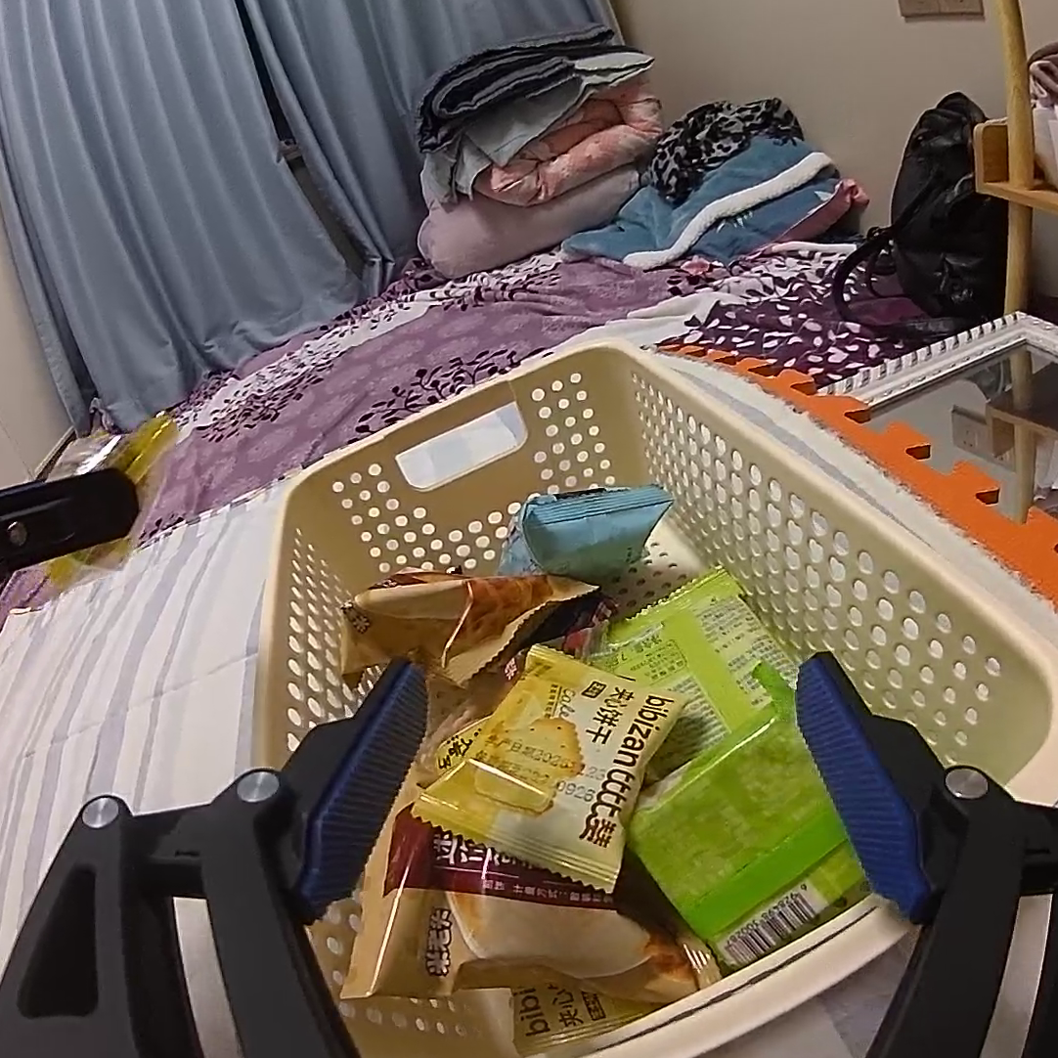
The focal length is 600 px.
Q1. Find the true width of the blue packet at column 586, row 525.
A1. 3.9 cm

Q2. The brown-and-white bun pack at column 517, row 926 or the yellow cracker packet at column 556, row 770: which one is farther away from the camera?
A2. The yellow cracker packet

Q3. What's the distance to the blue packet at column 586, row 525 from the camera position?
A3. 25.6 cm

